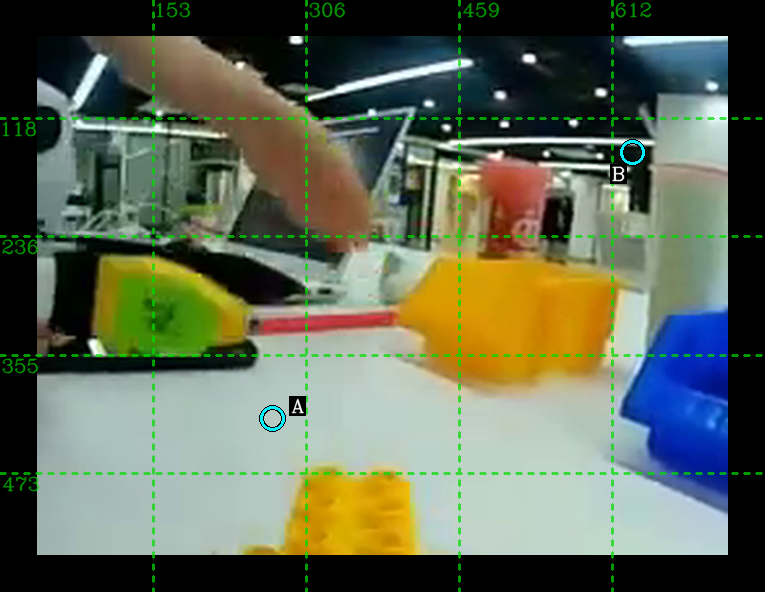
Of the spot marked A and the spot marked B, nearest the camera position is the spot marked A.
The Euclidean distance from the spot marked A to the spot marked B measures 539.6cm.
